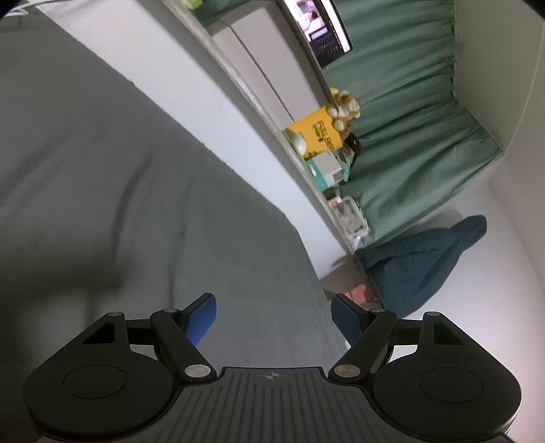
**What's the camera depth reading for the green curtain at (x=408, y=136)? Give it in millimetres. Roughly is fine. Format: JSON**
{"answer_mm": 1511}

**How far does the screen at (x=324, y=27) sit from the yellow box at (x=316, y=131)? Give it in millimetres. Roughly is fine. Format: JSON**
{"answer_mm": 584}

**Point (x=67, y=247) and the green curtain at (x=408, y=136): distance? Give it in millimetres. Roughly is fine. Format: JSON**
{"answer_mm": 1908}

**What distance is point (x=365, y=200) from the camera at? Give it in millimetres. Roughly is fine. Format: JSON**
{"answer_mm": 1546}

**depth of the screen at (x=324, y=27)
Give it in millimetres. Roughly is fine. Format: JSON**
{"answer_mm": 549}

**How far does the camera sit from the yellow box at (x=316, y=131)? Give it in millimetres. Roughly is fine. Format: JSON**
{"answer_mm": 1119}

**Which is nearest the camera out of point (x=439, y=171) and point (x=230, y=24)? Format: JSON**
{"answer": "point (x=230, y=24)"}

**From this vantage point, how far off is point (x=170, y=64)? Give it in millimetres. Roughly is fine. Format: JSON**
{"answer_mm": 363}

